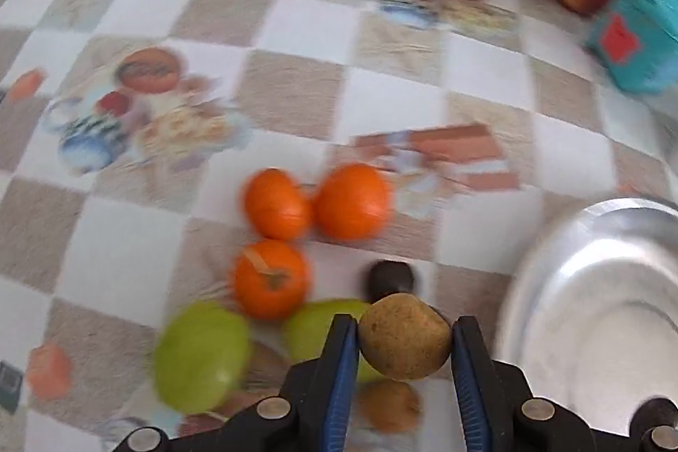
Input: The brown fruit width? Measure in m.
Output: 0.026 metres
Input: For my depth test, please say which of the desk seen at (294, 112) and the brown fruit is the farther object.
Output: the desk
